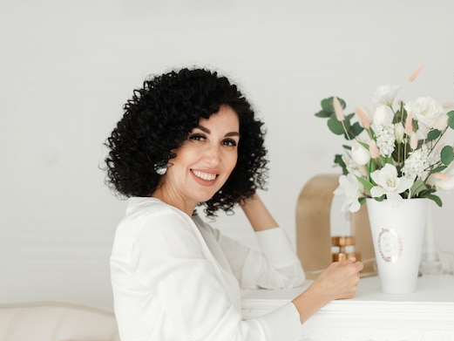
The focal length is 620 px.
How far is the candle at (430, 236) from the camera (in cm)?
203.1
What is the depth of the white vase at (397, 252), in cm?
163.4
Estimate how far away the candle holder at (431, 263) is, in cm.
201.2
